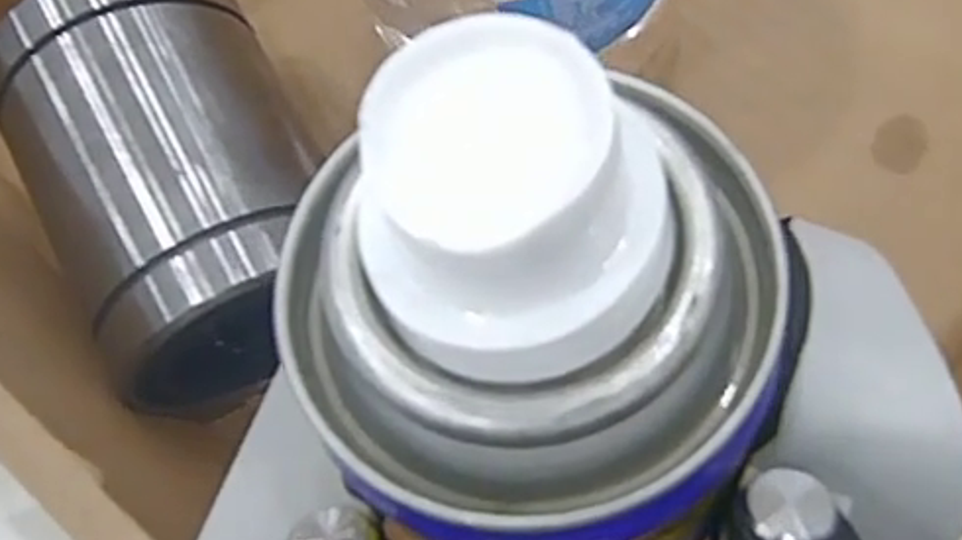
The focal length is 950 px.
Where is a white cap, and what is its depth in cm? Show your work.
Location: (523, 307)
Edge pixels: (473, 16), (546, 380)
Apparent size = sqrt((546 - 473)**2 + (380 - 16)**2) = 371 px
Physical size ~ 2.7 cm
Distance = focal length * physical size / apparent size = 950 * 2.7 / 371 = 6.9 cm
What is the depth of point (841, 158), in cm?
19.2
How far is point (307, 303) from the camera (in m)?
0.082
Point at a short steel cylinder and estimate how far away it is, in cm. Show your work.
Location: (146, 189)
Edge pixels: (47, 236), (296, 124)
Apparent size = sqrt((296 - 47)**2 + (236 - 124)**2) = 273 px
Physical size ~ 4.7 cm
Distance = focal length * physical size / apparent size = 950 * 4.7 / 273 = 16.4 cm
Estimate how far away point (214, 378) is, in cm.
17.4
